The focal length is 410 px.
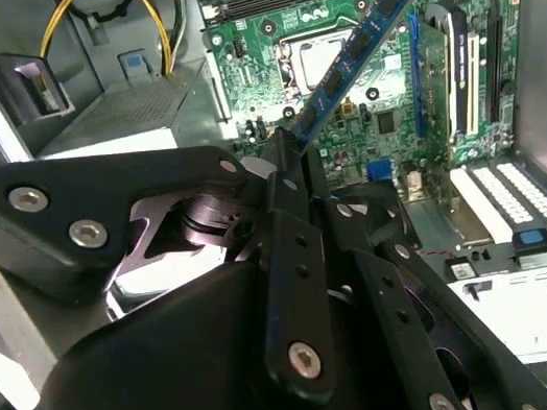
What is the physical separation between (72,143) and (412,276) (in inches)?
8.24

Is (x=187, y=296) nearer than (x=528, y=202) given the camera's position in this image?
Yes

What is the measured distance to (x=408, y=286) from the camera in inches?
4.40

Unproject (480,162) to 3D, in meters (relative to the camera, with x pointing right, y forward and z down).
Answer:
(0.196, 0.393, -0.041)

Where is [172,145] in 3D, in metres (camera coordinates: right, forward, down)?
(-0.056, 0.229, -0.033)

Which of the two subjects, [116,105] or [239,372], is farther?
[116,105]

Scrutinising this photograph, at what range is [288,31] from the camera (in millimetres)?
327

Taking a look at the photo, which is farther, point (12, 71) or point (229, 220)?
point (12, 71)

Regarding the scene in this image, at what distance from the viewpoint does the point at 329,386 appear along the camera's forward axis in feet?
0.21

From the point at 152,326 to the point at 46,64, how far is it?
0.646 feet

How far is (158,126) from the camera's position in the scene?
0.746 feet

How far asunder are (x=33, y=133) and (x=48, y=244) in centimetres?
20.4

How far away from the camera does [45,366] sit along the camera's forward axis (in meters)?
0.07

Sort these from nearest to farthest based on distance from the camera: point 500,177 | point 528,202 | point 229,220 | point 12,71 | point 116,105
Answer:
point 229,220, point 12,71, point 116,105, point 528,202, point 500,177

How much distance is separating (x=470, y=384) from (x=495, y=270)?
0.20 metres

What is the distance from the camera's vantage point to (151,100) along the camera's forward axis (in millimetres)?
279

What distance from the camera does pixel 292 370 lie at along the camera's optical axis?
0.06m

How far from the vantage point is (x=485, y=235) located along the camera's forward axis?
1.020 ft

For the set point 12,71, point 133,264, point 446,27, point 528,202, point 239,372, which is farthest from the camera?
point 528,202

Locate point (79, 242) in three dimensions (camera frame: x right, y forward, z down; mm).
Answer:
(-33, 69, 6)

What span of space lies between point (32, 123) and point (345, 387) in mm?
237

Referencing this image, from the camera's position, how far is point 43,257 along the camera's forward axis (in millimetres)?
66

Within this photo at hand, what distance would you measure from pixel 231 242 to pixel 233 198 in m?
0.01
